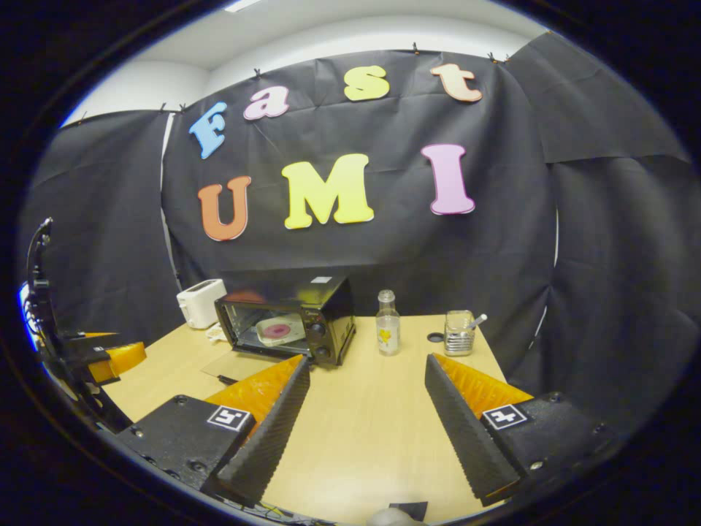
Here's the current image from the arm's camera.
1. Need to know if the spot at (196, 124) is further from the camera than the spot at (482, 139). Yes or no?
Yes
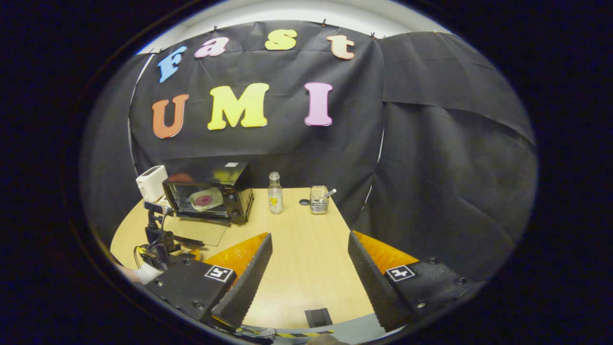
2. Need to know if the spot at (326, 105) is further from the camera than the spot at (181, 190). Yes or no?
Yes
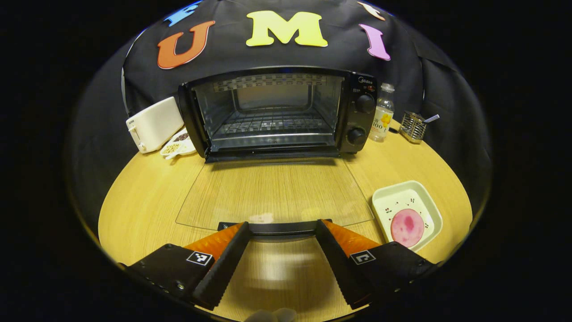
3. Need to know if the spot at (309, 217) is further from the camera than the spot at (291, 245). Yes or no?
Yes
